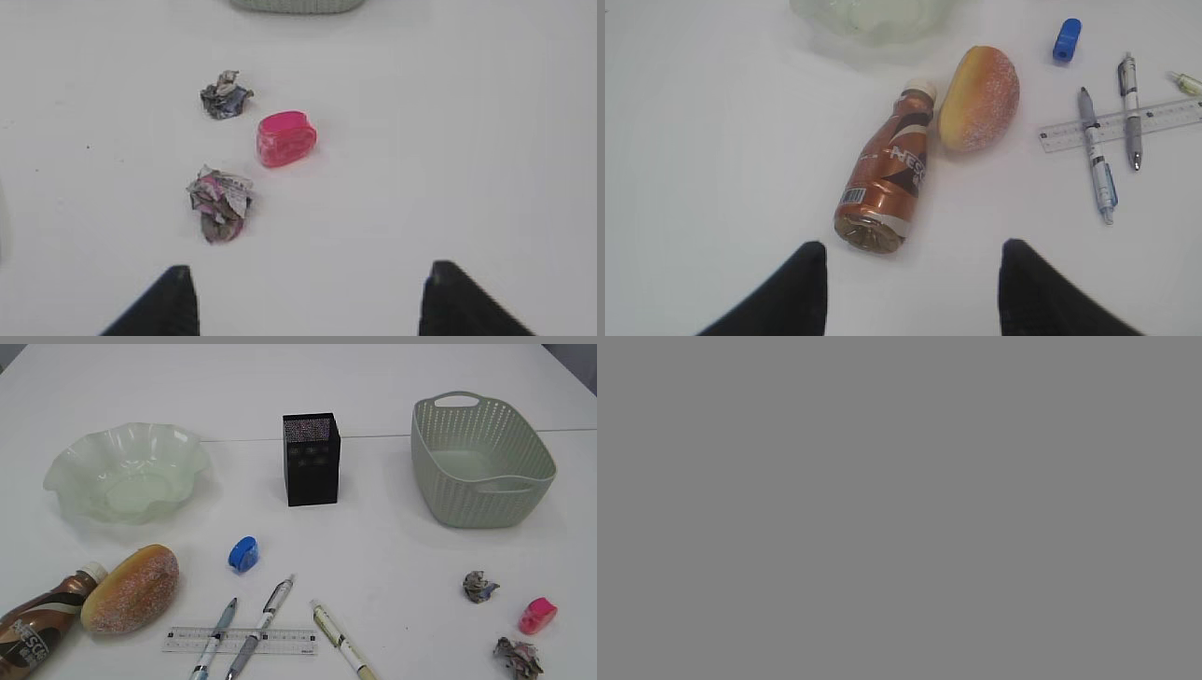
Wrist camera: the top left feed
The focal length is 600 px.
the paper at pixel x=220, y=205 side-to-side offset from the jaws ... left by 0.05 metres
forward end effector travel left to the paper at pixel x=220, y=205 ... 0.22 metres
